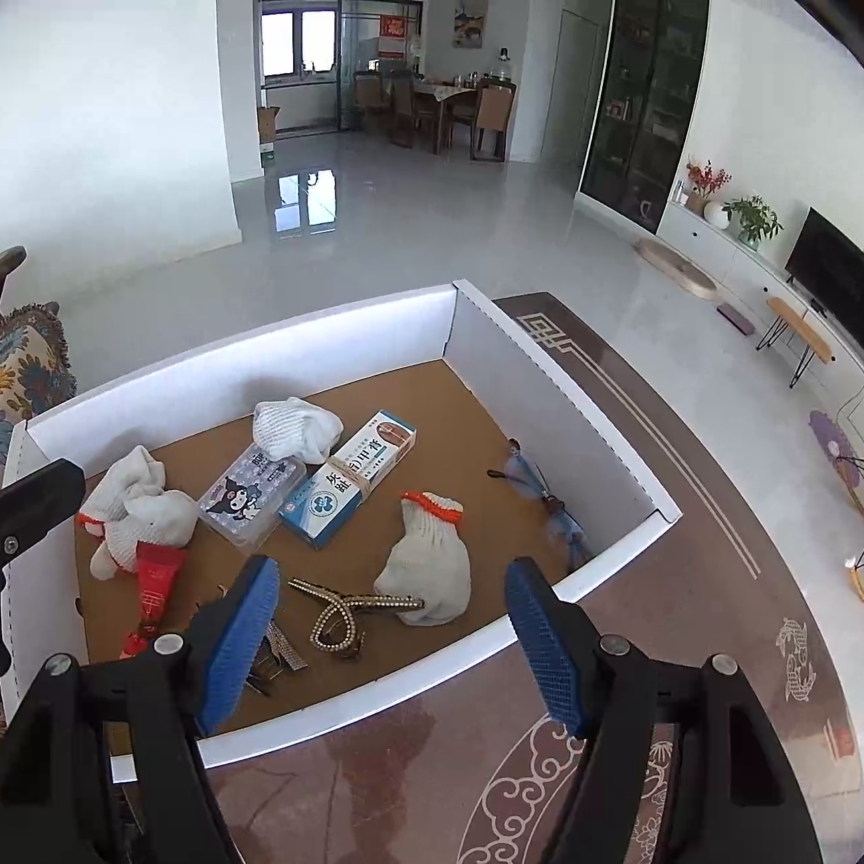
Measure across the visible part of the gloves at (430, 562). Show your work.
Actual span ≈ 10.1 cm
Opposite edges: (410, 626), (451, 498)
Span in pixels = √((451 - 410)² + (626 - 498)²) = 134 px
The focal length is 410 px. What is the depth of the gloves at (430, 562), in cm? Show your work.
Depth = focal length · actual span / span in pixels = 410 · 10.1 / 134 = 30.9 cm
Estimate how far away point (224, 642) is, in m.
0.075
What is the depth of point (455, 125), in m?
2.993
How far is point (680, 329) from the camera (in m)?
1.555
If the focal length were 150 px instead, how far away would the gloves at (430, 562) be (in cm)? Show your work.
Depth = focal length · actual span / span in pixels = 150 · 10.1 / 134 = 11.3 cm
